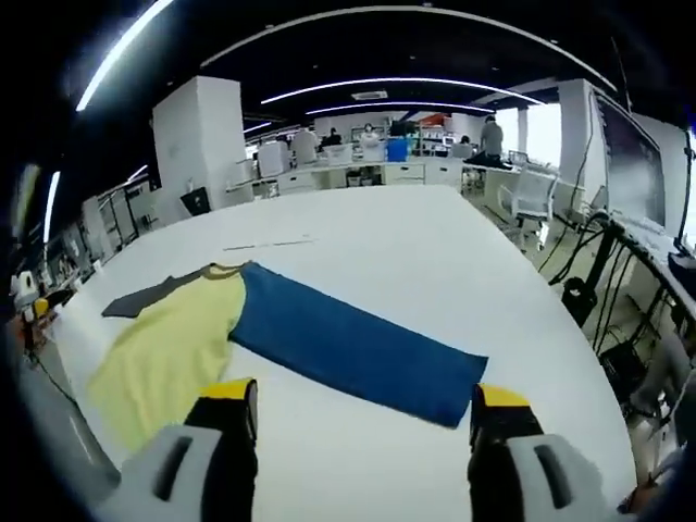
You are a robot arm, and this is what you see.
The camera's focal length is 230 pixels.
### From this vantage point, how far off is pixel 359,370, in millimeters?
224 mm.

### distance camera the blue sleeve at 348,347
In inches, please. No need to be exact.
10 in.

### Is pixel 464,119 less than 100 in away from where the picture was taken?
No.

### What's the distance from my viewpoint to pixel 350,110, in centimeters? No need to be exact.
513 cm.

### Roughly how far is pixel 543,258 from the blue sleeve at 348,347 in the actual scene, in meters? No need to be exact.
2.35 m.

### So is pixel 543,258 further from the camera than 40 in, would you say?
Yes.

